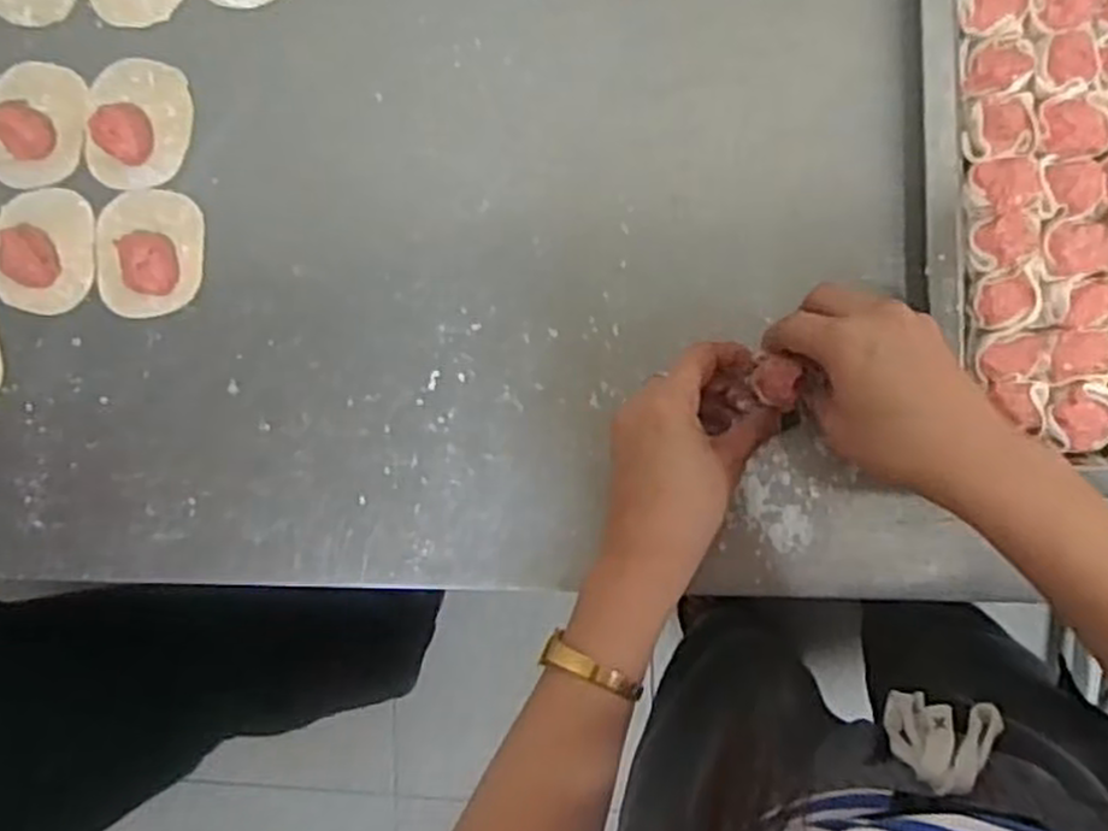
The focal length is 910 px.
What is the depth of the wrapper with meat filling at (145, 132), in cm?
56.8
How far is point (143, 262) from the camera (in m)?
0.556
